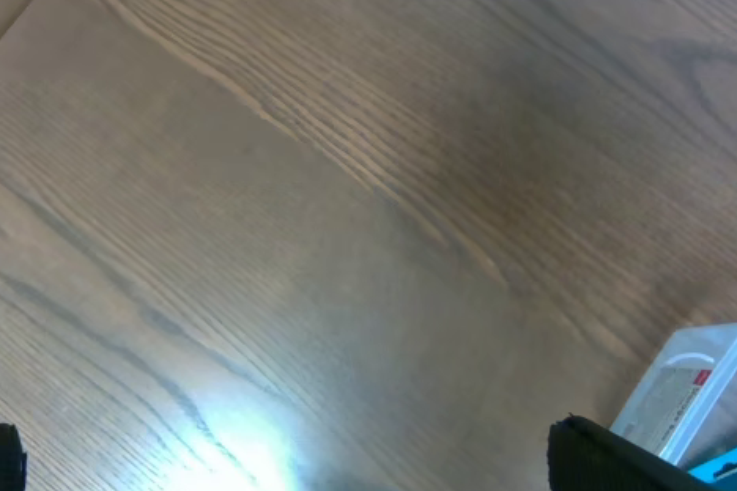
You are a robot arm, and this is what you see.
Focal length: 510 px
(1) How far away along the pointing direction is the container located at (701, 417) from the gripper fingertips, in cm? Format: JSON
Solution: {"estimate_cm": 16.1}
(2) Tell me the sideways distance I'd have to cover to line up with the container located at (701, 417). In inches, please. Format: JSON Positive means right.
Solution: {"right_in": 9.4}
